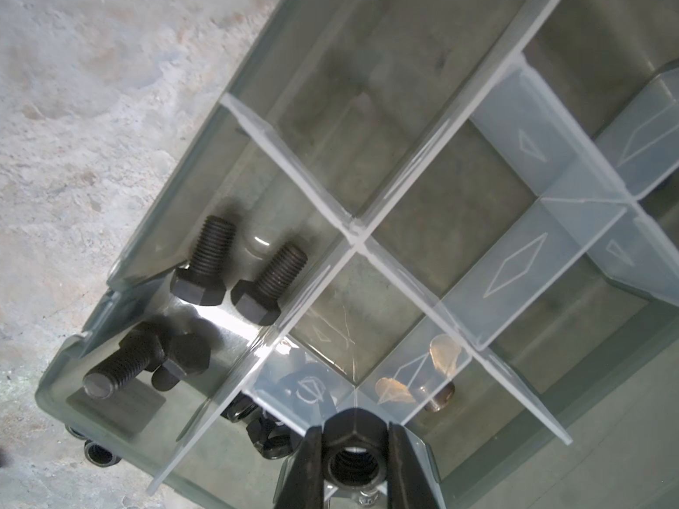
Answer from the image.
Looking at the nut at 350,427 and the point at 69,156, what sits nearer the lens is the nut at 350,427.
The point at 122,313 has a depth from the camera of 0.145 meters.
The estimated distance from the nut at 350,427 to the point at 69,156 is 0.188 meters.
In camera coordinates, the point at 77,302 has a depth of 0.183 meters.
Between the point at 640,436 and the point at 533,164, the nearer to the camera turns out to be the point at 533,164.
